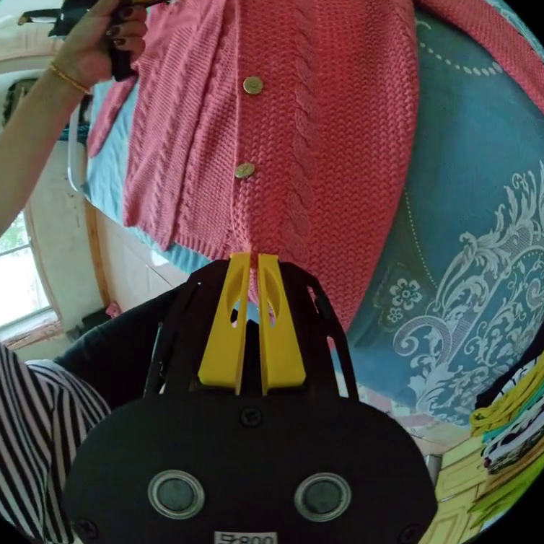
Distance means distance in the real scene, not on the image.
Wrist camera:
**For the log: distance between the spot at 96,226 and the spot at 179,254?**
about 3.13 metres

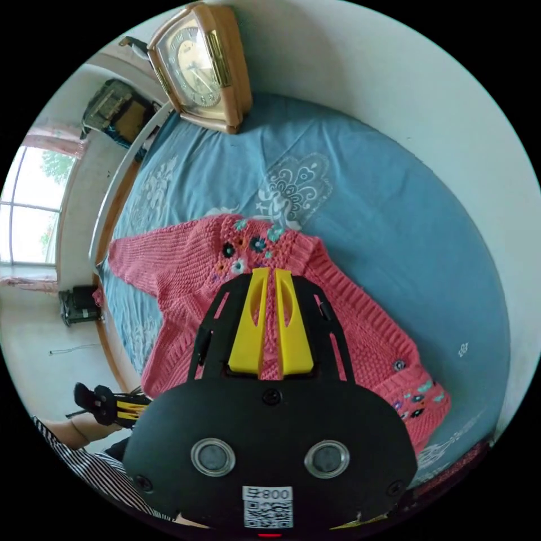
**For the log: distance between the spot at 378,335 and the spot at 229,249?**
about 0.23 metres

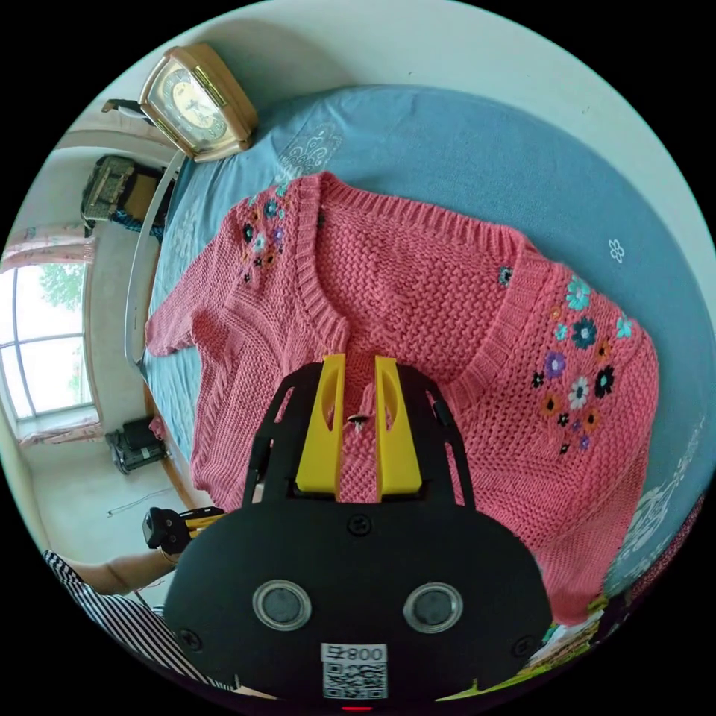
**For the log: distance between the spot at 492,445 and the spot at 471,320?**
about 0.10 metres

